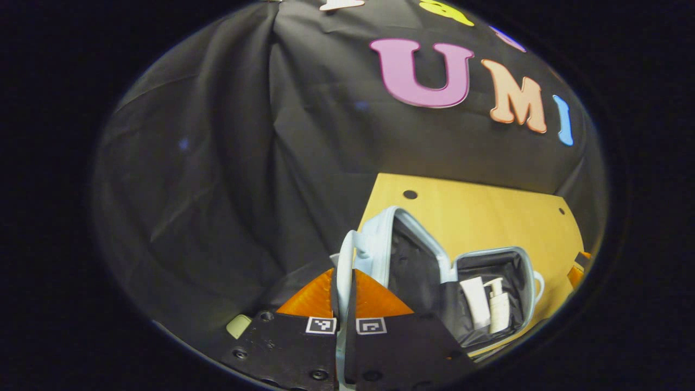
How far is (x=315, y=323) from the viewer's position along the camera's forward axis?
5.9cm

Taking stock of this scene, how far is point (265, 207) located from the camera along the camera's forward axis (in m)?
0.65

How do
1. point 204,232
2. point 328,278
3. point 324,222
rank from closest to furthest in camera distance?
point 328,278, point 204,232, point 324,222

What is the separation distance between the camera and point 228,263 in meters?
0.49

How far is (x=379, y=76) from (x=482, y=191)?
641mm

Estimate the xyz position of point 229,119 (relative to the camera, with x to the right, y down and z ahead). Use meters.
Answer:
(-0.374, -0.287, 0.408)

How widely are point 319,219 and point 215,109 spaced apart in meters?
0.76

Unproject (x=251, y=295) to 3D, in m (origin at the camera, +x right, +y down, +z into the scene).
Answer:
(-0.449, 0.522, 0.605)

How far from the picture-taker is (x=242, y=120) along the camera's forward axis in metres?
0.45

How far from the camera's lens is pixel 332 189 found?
801 mm

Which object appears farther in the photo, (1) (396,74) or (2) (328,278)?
(1) (396,74)

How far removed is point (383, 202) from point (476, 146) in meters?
0.44

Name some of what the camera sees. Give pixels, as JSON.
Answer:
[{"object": "white tube", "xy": [475, 296]}, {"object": "white pump bottle", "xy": [497, 307]}]

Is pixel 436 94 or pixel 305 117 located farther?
pixel 305 117

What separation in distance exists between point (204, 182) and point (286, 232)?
1.580 ft

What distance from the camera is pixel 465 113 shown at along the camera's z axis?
0.43 meters

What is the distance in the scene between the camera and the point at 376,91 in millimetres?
483

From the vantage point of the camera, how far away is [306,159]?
0.71 meters
